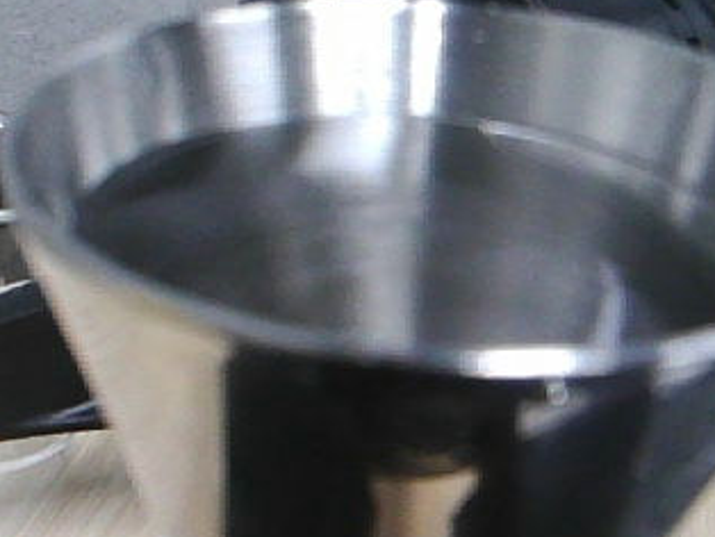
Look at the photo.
Please report the distance between the lens and pixel (x=713, y=531). Measure in cm.

28.1

Pixel (x=187, y=490) — depth, in cm?

5.8

Is it the case that pixel (x=547, y=210) is closer to the camera than pixel (x=30, y=456)?

Yep

How far from the camera would you say pixel (x=39, y=431) is, in cm?

21.6

What's the depth of pixel (x=370, y=267) in this frame, in cm?

8.9

What's the range from the camera to pixel (x=691, y=301), in cm?

9.5

